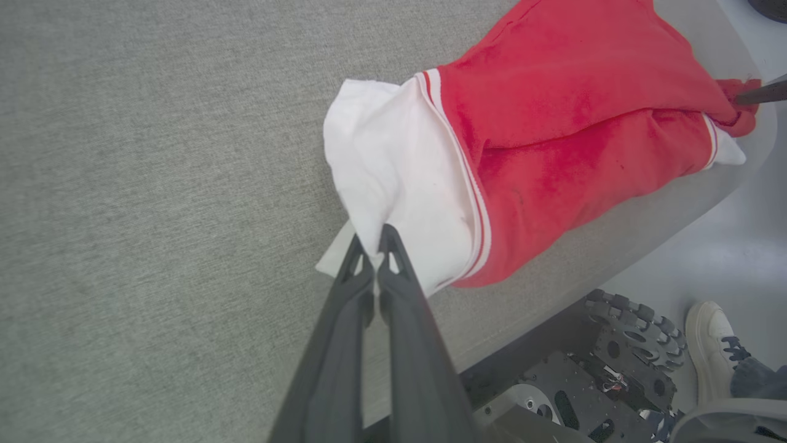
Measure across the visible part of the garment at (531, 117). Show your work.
Real size ≈ 15.9 cm
Edge pixels: (491, 29), (580, 225)
Size in pixels = √((580 - 491)² + (225 - 29)²) = 215 px
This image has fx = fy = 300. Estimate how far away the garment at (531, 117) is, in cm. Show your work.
Depth = focal length · real size / size in pixels = 300 · 15.9 / 215 = 22.2 cm
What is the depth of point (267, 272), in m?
0.160
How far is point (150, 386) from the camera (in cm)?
13.6
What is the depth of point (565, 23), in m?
0.244
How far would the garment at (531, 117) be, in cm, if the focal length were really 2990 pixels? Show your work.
Depth = focal length · real size / size in pixels = 2990 · 15.9 / 215 = 221.1 cm
